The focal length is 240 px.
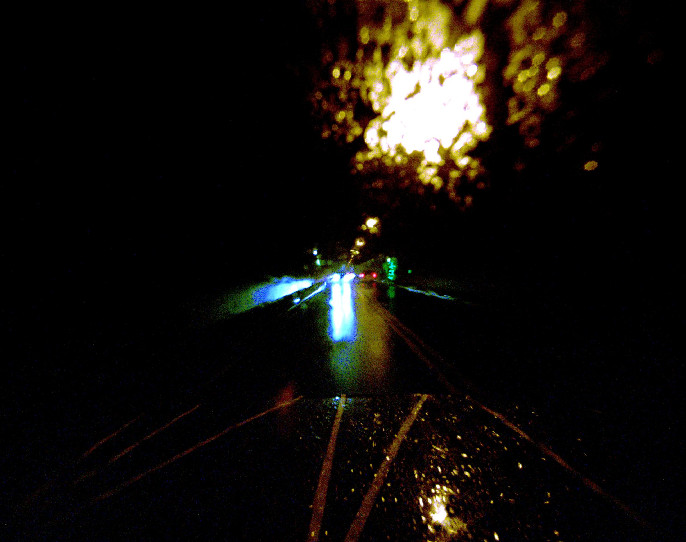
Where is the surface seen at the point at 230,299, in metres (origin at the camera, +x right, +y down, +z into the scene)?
(-3.69, 0.84, 7.81)

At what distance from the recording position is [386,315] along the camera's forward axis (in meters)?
9.07

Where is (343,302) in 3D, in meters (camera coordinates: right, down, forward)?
(-0.05, 1.57, 13.16)

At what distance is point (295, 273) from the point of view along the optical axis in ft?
59.7

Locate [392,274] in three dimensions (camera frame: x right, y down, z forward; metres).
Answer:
(6.85, 0.17, 34.35)

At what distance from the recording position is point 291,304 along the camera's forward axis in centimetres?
1177

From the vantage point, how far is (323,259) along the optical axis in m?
39.7

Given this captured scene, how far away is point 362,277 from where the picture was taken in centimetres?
3251

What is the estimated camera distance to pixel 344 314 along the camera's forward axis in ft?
31.6

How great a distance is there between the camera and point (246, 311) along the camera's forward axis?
8697 mm

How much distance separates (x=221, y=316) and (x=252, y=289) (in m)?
2.77

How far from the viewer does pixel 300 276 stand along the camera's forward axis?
810 inches

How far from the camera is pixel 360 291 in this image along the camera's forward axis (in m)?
20.7

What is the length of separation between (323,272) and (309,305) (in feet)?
99.0
